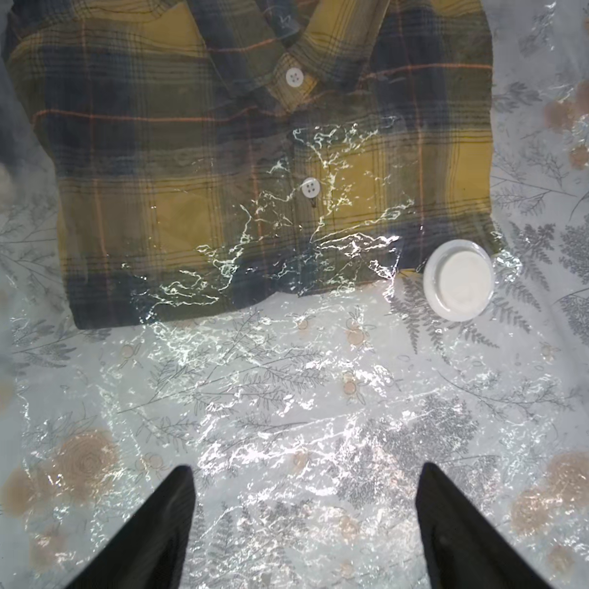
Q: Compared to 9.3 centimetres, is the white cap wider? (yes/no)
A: no
